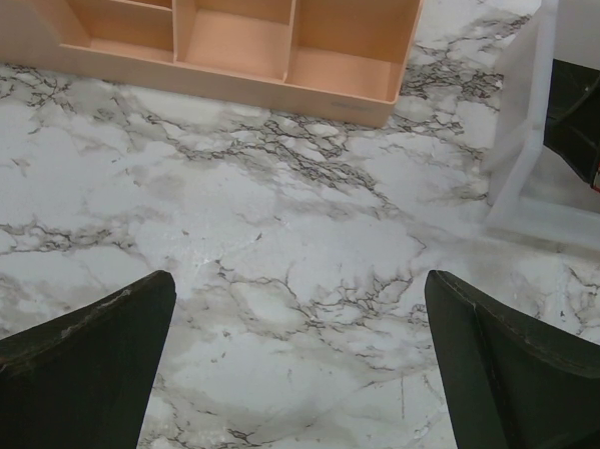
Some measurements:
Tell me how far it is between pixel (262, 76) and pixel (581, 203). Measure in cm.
approx. 27.5 cm

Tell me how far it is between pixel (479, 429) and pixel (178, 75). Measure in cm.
approx. 30.8 cm

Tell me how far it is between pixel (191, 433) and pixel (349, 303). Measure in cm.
approx. 14.2 cm

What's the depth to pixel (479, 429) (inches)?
approx. 4.0 in

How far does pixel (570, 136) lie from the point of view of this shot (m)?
approx. 0.302 m

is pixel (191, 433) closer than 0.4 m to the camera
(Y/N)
Y

